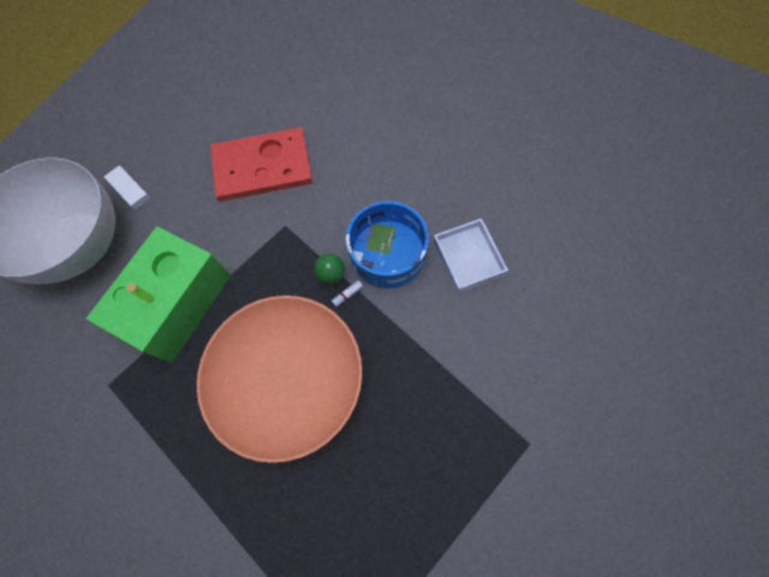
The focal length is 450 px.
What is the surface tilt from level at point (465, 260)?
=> 0 degrees
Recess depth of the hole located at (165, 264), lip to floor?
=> 1.2 cm
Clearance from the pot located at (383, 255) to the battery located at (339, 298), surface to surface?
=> 0.6 cm
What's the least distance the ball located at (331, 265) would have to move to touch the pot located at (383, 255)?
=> 1.0 cm
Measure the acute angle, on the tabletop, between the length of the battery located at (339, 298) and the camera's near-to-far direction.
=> 55 degrees
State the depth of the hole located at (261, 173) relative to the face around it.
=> 0.5 cm
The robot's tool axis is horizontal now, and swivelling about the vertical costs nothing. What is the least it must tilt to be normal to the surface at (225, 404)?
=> 47 degrees
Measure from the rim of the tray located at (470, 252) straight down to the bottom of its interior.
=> 1.5 cm
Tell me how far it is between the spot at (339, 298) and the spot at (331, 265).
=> 4.6 cm
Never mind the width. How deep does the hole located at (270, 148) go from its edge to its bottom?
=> 1.2 cm
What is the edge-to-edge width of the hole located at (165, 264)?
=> 3.3 cm
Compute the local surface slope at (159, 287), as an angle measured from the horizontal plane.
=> 1 degree
